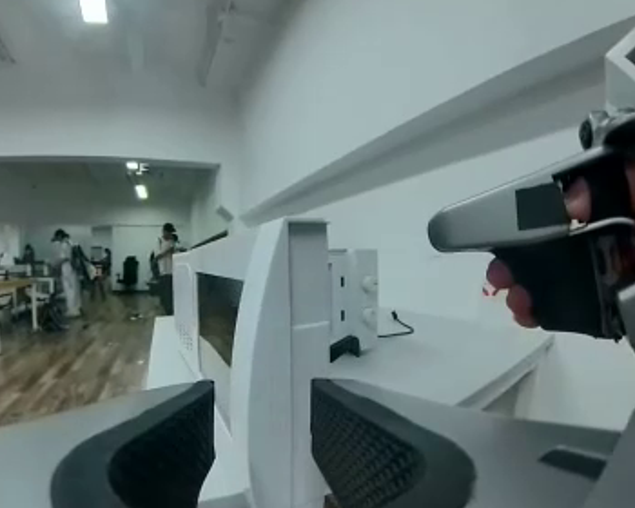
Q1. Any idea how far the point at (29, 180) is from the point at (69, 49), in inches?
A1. roughly 118.5 in

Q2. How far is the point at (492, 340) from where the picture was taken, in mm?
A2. 703 mm, roughly.

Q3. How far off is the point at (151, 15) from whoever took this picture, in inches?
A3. 65.8 in.

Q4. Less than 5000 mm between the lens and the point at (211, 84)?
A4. yes

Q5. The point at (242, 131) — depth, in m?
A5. It's 2.718 m away.

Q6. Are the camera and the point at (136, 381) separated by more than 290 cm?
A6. no

